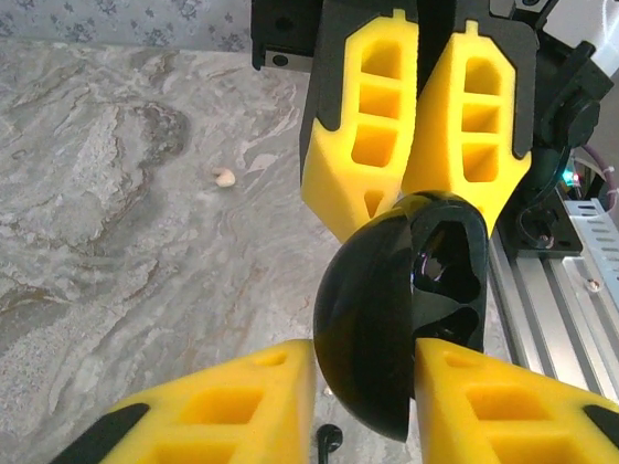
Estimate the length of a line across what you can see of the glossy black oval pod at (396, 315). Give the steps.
Physical size ≈ 4.8 cm
Opposite edges: (332, 390), (482, 217)
Size in pixels = √((482 - 332)² + (390 - 217)²) = 229 px
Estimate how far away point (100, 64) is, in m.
0.546
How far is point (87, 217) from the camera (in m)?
0.370
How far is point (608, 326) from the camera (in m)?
0.343
